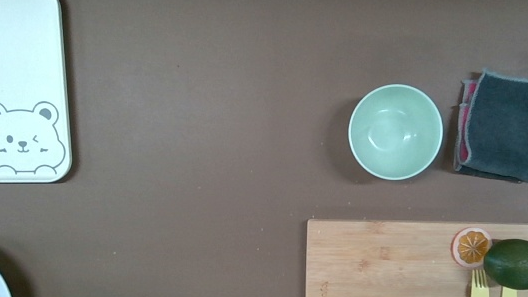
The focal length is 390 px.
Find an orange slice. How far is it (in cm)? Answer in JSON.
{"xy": [473, 241], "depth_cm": 54.1}
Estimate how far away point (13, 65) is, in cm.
52.6
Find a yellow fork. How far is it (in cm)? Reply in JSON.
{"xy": [479, 296], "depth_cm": 54.6}
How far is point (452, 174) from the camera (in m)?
0.548
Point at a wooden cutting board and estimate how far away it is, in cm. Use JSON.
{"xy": [379, 276], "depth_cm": 55.0}
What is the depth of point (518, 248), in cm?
49.9
